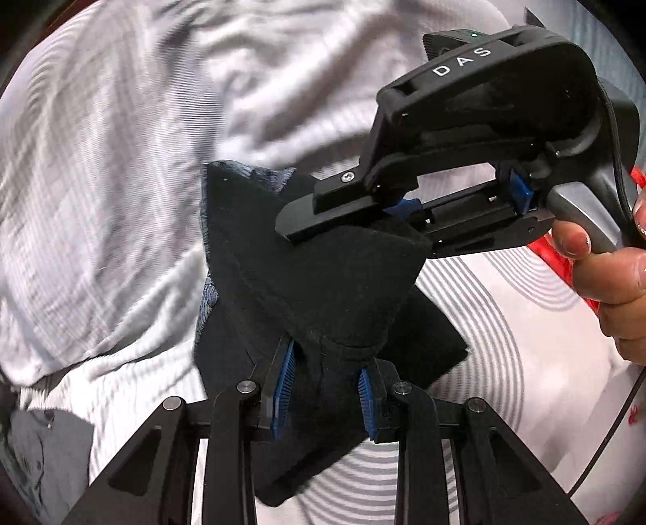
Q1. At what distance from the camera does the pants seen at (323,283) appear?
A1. 95 mm.

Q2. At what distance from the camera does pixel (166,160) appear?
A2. 218 mm.

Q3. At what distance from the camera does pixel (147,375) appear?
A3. 288 mm.

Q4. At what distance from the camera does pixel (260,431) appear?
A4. 60 mm.

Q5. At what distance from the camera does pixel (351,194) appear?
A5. 89 mm.

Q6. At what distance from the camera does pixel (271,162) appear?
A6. 266 mm.

